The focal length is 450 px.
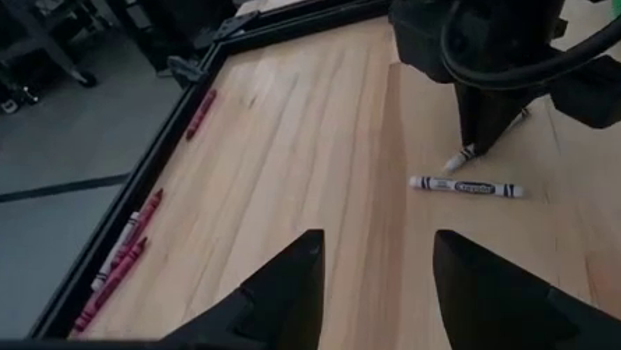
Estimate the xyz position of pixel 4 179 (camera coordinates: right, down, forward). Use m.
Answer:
(-1.807, 0.024, 2.811)

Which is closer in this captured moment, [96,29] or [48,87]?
[48,87]

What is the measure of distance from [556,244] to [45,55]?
164.27 inches

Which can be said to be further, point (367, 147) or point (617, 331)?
point (367, 147)

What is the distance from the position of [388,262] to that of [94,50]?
429.7 cm

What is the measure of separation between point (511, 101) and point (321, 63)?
295 millimetres

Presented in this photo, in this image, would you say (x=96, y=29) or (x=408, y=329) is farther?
(x=96, y=29)

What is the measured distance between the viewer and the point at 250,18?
677 mm

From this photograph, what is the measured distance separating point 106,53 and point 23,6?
722mm

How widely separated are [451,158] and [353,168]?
0.08 metres

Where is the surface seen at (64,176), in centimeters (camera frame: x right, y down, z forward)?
(-132.3, 0.7, 254.5)

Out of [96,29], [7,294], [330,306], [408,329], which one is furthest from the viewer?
[96,29]

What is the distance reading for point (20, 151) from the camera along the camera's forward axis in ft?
9.98

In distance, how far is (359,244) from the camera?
0.33 metres

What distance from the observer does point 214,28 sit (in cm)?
284.2

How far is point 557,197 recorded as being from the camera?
0.944ft

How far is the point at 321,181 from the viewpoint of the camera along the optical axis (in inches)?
15.44

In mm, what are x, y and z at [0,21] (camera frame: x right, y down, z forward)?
(-2208, -1099, 3385)

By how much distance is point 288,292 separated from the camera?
0.07 meters

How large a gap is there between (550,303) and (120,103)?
10.483 feet

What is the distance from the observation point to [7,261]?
214.7 cm

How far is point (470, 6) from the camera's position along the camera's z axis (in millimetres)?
251

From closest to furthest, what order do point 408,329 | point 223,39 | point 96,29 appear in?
point 408,329 < point 223,39 < point 96,29
